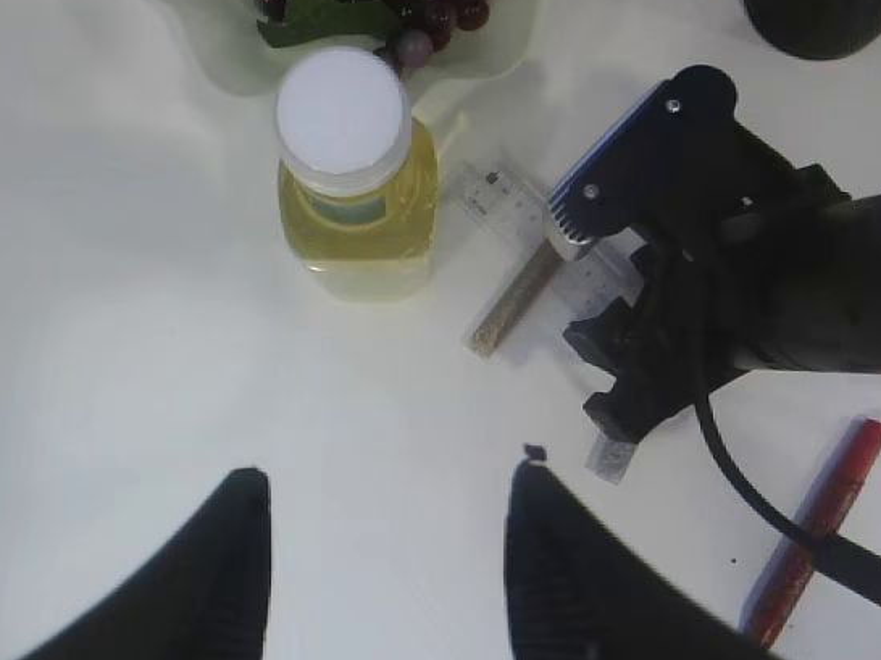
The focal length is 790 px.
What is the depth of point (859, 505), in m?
0.402
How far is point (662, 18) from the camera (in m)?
0.435
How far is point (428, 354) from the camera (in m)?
0.419
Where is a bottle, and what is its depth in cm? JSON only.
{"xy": [357, 154], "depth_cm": 22.6}
